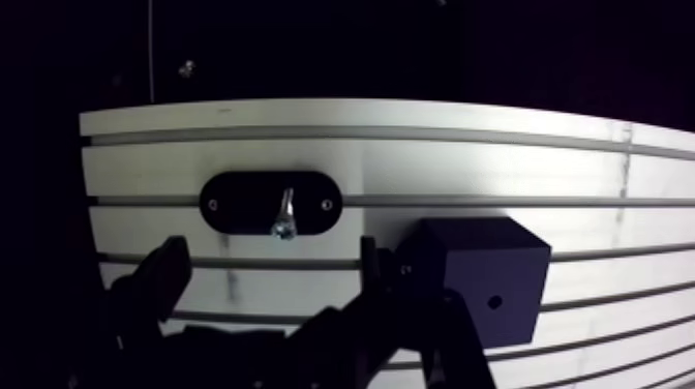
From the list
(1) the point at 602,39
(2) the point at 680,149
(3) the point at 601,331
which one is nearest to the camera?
(1) the point at 602,39

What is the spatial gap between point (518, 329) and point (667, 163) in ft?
0.78

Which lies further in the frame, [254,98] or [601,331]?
[601,331]

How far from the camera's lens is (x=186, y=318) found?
31.2cm

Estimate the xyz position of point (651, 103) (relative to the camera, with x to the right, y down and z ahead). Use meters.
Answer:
(0.286, -0.094, 0.277)

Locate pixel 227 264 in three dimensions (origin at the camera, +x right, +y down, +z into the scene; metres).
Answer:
(-0.093, 0.047, 0.304)

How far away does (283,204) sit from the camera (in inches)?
10.12

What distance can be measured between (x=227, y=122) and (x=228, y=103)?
1.4cm

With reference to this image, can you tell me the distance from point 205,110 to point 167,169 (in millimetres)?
54

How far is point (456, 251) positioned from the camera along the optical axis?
0.745ft

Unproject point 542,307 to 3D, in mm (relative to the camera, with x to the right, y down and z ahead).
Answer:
(185, 95, 327)

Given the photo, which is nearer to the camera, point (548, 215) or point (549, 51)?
point (549, 51)

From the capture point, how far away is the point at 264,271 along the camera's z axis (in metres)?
0.30

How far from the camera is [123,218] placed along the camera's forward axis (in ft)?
0.94

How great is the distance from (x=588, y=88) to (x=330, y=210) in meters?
0.24

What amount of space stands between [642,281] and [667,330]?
11.0 centimetres

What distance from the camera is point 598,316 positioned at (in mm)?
328

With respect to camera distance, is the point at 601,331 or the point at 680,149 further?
the point at 601,331

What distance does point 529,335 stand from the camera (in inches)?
9.63

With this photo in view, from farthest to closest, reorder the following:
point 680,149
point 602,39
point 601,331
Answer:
point 601,331 > point 680,149 > point 602,39

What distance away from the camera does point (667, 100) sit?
0.908 ft

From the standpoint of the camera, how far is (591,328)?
331 mm

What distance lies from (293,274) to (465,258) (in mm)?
137
